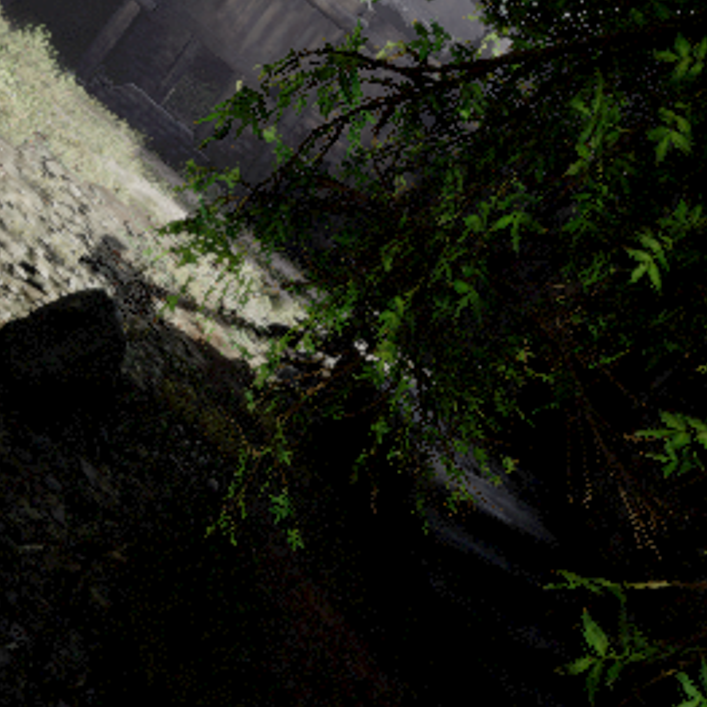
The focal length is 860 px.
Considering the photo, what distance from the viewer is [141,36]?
2059 cm

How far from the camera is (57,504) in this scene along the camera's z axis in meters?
6.13

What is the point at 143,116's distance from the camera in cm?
1801

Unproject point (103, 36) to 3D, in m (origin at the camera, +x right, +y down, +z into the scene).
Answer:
(-5.76, -7.27, 18.35)

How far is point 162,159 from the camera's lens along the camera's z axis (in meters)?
18.0

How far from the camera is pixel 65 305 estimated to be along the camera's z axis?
6.99 m

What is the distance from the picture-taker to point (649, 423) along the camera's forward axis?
11.4m

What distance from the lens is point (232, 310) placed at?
12822 mm

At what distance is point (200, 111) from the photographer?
1029 inches

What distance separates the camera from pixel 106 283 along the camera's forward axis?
988 centimetres
